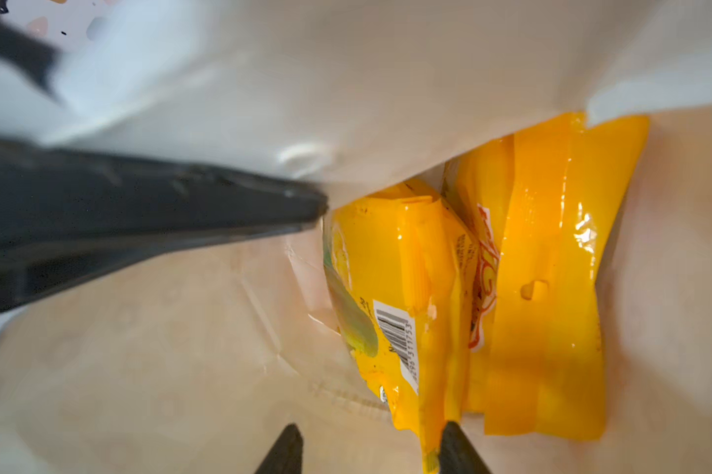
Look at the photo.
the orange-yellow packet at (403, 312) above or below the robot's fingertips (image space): Above.
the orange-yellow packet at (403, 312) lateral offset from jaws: Right 0.015 meters.
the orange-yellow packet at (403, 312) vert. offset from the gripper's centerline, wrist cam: Up 0.003 meters.
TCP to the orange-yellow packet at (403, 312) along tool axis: 0.053 meters.
